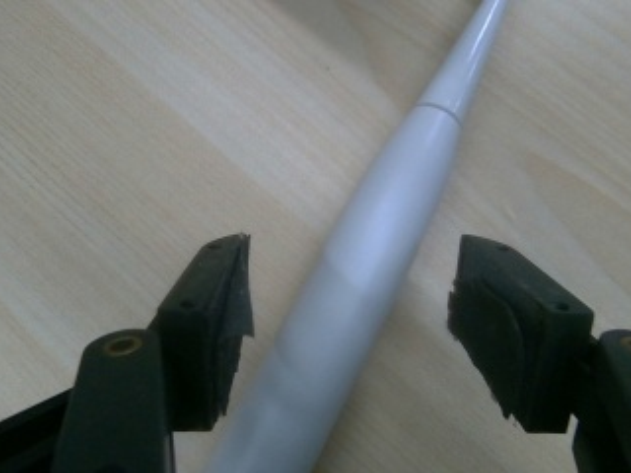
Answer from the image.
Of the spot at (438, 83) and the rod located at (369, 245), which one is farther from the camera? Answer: The spot at (438, 83), I'd say.
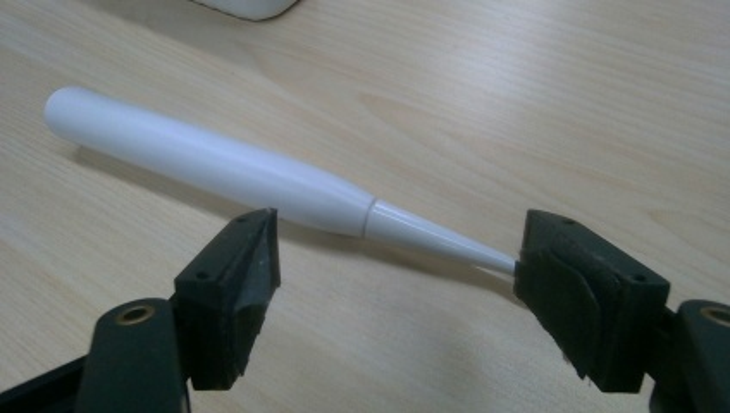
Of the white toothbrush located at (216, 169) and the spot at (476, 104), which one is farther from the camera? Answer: The spot at (476, 104), I'd say.
